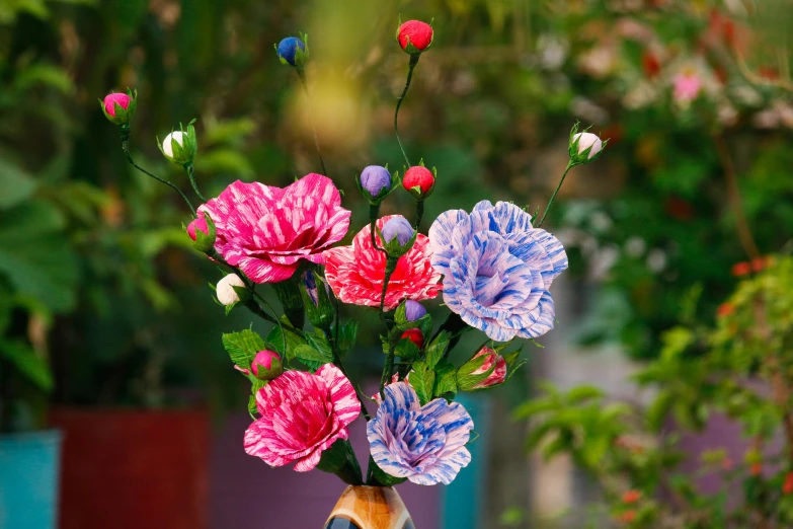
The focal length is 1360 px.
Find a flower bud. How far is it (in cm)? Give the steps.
Pixel: (481, 371)
Endpoints: (457, 383), (504, 360)
Apparent size = sqrt((504 - 457)^2 + (383 - 360)^2) = 52 px
Real size: about 4.0 cm
Depth = focal length * real size / apparent size = 1360 * 4.0 / 52 = 104.6 cm
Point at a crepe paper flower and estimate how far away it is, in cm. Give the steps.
Pixel: (278, 226)
Endpoints: (217, 234), (348, 214)
Apparent size = sqrt((348 - 217)^2 + (234 - 214)^2) = 133 px
Real size: about 9.8 cm
Depth = focal length * real size / apparent size = 1360 * 9.8 / 133 = 100.2 cm
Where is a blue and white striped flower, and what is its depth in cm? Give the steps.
Pixel: (497, 269)
Endpoints: (453, 210), (545, 332)
Apparent size = sqrt((545 - 453)^2 + (332 - 210)^2) = 153 px
Real size: about 11.3 cm
Depth = focal length * real size / apparent size = 1360 * 11.3 / 153 = 100.4 cm
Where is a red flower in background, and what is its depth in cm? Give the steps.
Pixel: (370, 272)
Endpoints: (325, 269), (440, 276)
Apparent size = sqrt((440 - 325)^2 + (276 - 269)^2) = 115 px
Real size: about 8.6 cm
Depth = focal length * real size / apparent size = 1360 * 8.6 / 115 = 101.7 cm
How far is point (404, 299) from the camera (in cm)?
101.5
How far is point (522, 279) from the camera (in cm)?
100.5
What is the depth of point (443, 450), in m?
0.998
